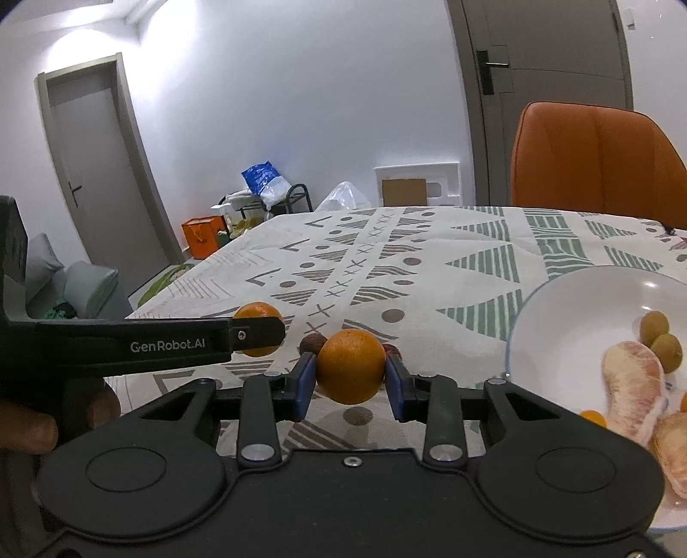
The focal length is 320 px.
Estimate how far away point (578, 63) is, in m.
0.95
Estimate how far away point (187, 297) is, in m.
0.38
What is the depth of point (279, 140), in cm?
184.0
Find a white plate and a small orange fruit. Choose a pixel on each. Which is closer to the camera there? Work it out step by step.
White plate: at (588, 310), depth ~ 19.1 cm
Small orange fruit: at (351, 359), depth ~ 13.1 cm
Depths: 13.1 < 19.1
Closer to the camera: small orange fruit
